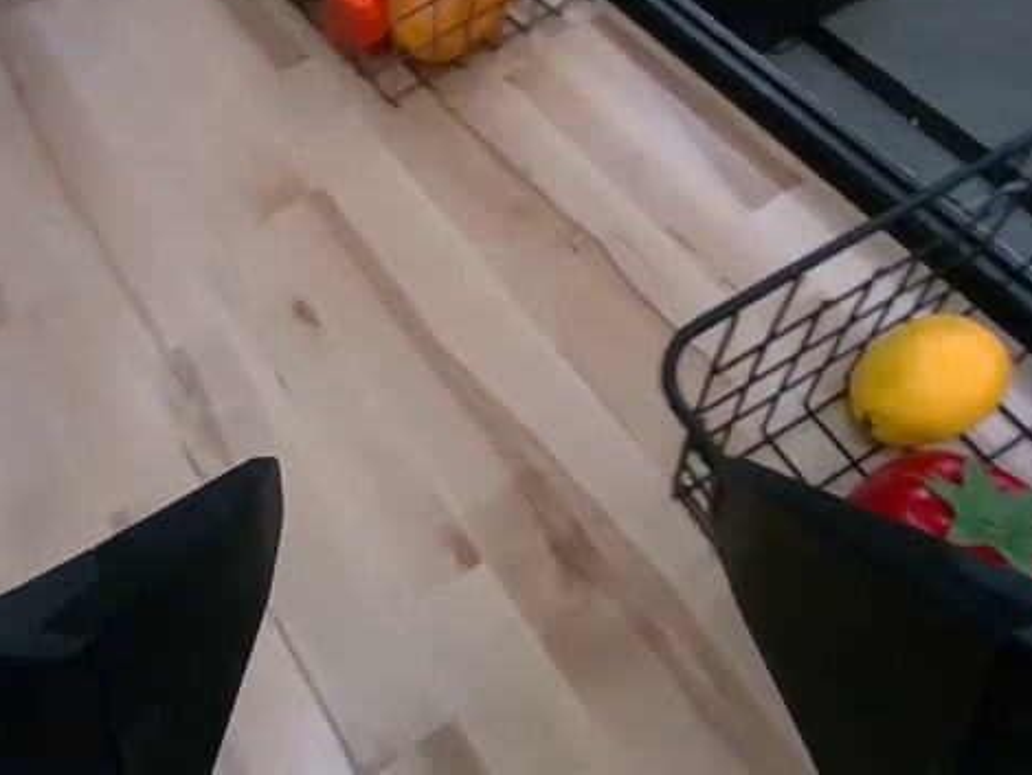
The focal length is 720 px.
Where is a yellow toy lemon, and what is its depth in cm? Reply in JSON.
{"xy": [929, 376], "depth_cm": 28.5}
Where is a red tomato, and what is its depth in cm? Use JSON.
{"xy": [945, 492], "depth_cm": 24.6}
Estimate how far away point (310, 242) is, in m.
0.387
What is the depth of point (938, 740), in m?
0.065
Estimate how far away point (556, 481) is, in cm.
32.1
